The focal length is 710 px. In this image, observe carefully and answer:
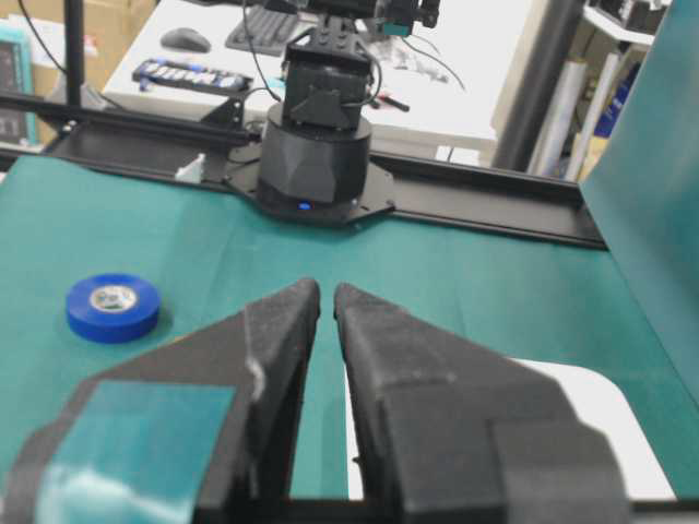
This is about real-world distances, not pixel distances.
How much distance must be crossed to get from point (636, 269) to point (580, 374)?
26.4 cm

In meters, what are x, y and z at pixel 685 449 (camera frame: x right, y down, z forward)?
(0.278, 0.145, 0.579)

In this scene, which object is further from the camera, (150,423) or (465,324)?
(465,324)

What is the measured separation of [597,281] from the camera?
79.8 centimetres

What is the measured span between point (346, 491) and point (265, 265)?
28.3cm

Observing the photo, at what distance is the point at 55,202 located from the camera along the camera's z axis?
0.739m

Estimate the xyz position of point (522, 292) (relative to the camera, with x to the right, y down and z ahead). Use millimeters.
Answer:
(188, 21, 751)

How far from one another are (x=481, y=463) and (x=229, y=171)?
78.5 cm

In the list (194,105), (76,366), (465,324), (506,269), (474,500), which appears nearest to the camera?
(474,500)

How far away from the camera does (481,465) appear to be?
0.256 feet

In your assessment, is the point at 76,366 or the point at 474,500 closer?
the point at 474,500

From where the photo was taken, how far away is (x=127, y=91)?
1.219 meters

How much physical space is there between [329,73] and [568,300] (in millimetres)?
352

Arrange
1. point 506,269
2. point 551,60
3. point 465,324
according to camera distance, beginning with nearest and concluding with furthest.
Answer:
1. point 465,324
2. point 506,269
3. point 551,60

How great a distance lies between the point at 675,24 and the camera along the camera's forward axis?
2.508ft

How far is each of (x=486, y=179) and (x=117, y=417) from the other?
36.28 inches

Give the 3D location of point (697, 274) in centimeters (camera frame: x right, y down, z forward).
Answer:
(33.2, 0.3, 66.6)

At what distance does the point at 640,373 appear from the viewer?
0.659 meters

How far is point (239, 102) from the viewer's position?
98.2cm

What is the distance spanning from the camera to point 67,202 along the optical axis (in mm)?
743

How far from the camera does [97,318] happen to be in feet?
1.857

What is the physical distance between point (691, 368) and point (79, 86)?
2.689 ft

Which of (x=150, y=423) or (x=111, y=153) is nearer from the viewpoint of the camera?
(x=150, y=423)
